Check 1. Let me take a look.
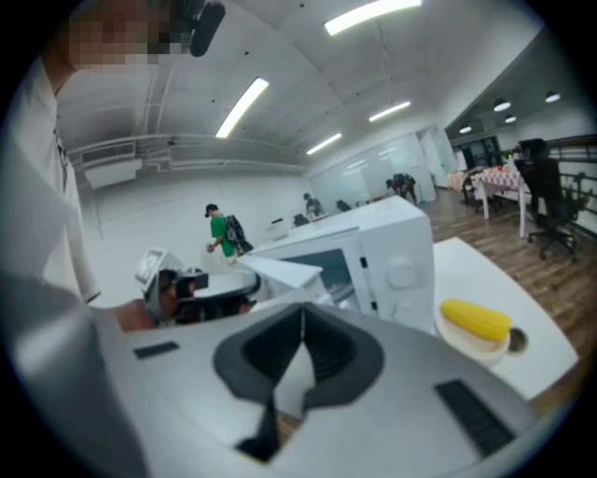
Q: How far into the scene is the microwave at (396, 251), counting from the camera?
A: Roughly 0.6 feet
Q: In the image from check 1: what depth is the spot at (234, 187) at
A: Roughly 11.1 feet
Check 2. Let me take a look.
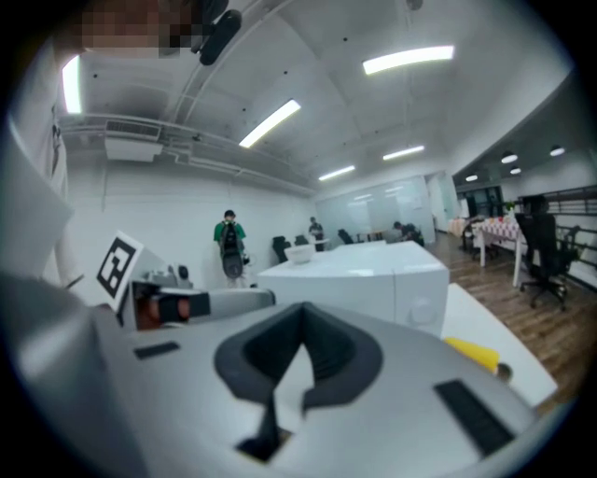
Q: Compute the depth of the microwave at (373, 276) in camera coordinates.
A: Roughly 0.8 feet
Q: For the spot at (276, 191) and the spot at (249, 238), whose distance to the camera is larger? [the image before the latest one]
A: The spot at (276, 191)
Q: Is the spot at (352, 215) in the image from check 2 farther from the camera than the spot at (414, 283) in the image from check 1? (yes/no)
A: Yes
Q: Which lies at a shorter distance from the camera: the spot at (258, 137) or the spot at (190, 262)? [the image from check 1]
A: The spot at (190, 262)
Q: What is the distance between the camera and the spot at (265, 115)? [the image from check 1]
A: Roughly 9.5 feet
